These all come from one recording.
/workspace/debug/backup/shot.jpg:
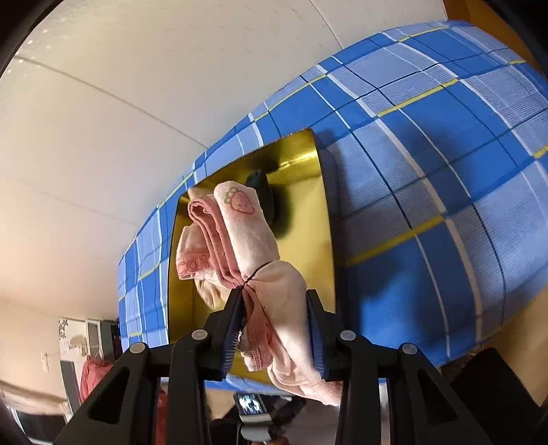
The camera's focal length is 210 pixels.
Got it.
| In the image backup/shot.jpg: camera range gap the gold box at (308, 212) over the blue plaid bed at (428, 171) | 3 inches |
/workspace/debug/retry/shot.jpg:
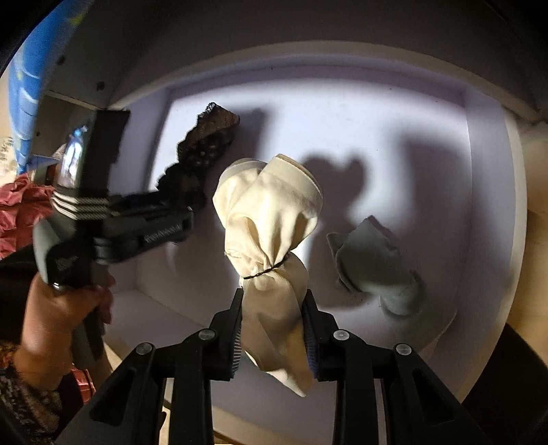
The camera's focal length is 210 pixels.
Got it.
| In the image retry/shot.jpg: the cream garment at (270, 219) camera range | 4 inches |
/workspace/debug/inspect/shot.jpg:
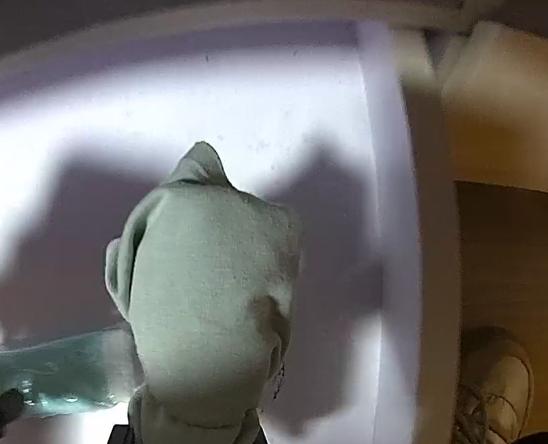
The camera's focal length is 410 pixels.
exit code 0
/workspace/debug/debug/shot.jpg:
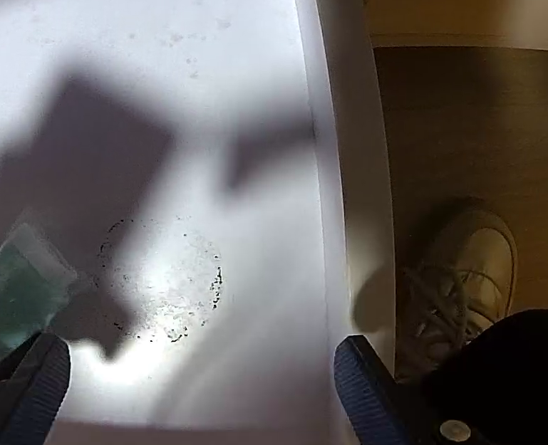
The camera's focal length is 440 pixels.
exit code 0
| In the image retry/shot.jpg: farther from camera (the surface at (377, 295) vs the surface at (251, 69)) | the surface at (251, 69) |
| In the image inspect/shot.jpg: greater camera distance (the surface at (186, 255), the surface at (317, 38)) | the surface at (317, 38) |
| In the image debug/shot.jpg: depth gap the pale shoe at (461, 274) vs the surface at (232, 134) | 4 inches |
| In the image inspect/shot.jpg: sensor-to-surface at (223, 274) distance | 4 inches |
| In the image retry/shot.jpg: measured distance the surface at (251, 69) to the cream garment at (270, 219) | 10 inches |
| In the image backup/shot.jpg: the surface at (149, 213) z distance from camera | 23 inches |
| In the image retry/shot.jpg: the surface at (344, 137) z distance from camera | 8 inches |
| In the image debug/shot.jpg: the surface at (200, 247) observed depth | 9 inches |
